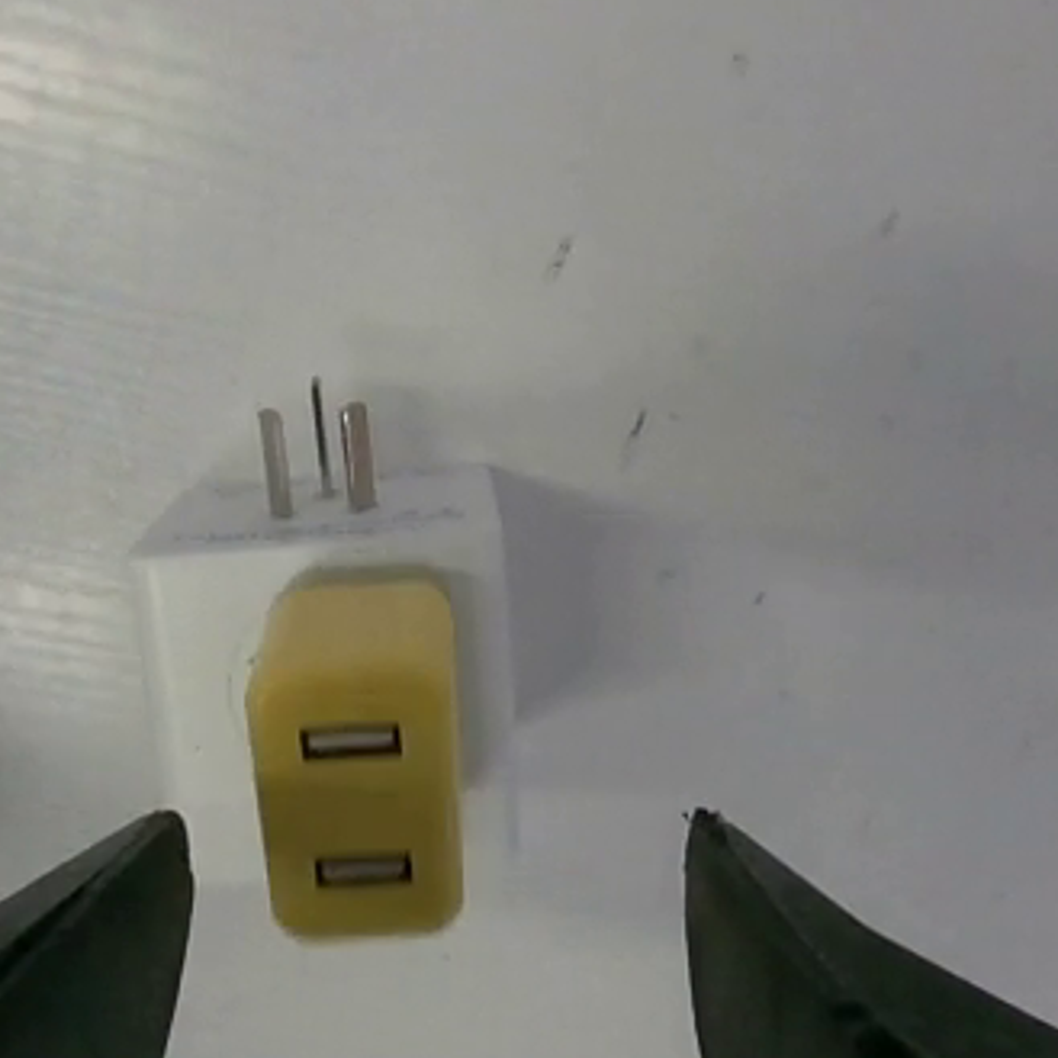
Turning the camera which way, left or right, would succeed in moving the charger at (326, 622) toward the centre of the frame? -> left
Pushing it away from the image centre, which direction does the yellow adapter at (355, 680) go: left or right? -> left
If a curtain were drawn across the photo starting from the right edge, would the charger be hidden before the centre is? -> no
